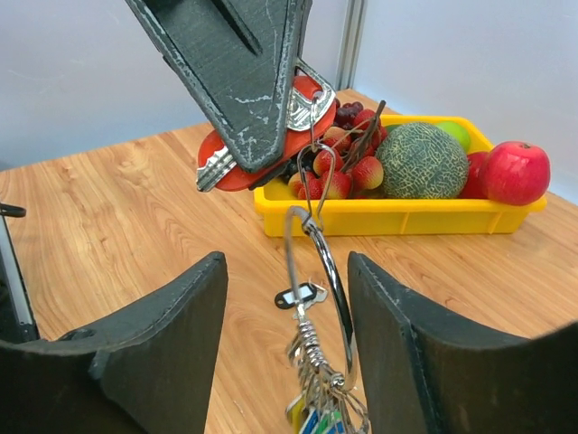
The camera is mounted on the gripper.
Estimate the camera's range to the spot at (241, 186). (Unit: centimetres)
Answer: 11.8 centimetres.
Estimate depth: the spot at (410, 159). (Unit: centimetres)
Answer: 46.6 centimetres.
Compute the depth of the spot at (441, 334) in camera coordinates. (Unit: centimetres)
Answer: 6.9 centimetres.
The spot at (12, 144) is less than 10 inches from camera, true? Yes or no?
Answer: No.
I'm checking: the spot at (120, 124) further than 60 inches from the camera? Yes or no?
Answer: No.
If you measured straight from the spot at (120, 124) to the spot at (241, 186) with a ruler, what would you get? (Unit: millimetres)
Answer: 634 millimetres.
